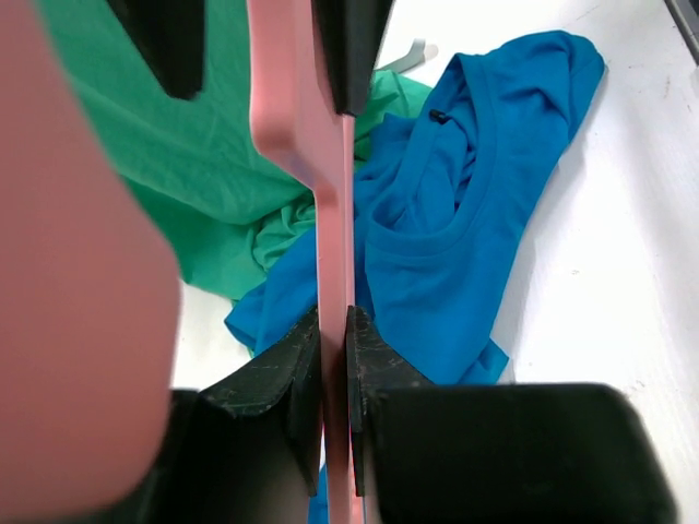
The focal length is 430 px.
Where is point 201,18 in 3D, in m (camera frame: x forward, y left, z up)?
(0.121, 0.043, 0.072)

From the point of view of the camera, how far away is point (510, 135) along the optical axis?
331mm

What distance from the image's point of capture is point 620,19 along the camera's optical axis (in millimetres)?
366

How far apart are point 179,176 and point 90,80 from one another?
10.9 centimetres

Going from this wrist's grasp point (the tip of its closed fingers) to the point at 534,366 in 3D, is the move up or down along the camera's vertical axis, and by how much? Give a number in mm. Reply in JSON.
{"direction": "down", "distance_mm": 53}

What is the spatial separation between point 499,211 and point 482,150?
0.167ft

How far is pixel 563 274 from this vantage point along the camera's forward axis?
0.314m

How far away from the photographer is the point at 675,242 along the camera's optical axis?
0.933ft

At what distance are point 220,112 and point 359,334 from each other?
0.320 metres

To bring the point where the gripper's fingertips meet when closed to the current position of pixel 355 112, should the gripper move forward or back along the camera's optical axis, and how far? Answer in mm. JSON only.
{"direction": "back", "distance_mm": 43}

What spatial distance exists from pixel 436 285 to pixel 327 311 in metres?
0.198

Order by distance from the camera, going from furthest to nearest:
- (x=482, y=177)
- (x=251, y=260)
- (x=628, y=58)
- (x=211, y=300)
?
(x=211, y=300) → (x=251, y=260) → (x=628, y=58) → (x=482, y=177)

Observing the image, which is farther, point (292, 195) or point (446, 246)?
point (292, 195)

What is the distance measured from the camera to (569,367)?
290 millimetres

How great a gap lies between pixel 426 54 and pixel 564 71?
176mm

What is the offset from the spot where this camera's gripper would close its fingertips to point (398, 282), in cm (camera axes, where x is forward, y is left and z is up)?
(14.9, -3.7, 0.6)

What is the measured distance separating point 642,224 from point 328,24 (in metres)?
0.298

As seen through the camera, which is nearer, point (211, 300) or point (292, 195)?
point (292, 195)

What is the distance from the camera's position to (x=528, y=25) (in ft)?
1.358

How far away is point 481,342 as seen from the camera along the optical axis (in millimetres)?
290

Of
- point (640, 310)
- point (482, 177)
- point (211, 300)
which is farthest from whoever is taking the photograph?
point (211, 300)

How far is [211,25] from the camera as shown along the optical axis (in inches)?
11.73

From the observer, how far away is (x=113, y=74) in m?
0.333

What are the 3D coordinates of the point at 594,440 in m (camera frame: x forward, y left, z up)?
(0.031, -0.018, -0.013)

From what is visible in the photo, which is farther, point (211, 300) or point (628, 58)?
point (211, 300)

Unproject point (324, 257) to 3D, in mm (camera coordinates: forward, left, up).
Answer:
(109, 7, 3)

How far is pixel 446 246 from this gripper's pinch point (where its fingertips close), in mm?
166
